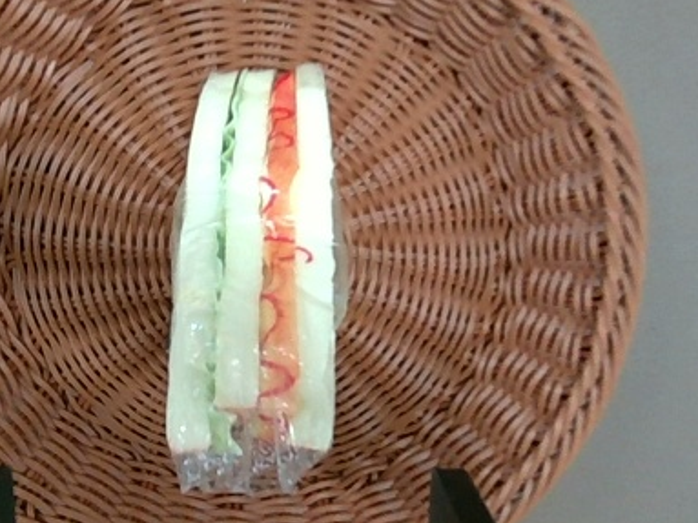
Query: Based on this photo, what's the distance between the basket at pixel (22, 172) and pixel (502, 230)? Answer in cm. Roughly is fine. Leave out the unit.
Result: 21
Query: What distance separates the sandwich from the camera? Answer in cm. Roughly is fine. Leave out the unit.
Result: 22
Query: What's the distance from my viewpoint to pixel (310, 62)? Answer in cm. Roughly is fine. Leave out the unit.
Result: 29
Query: What is the distance between the camera and pixel (263, 104)? Answer in cm. Roughly is fine. Leave out the unit.
Result: 25
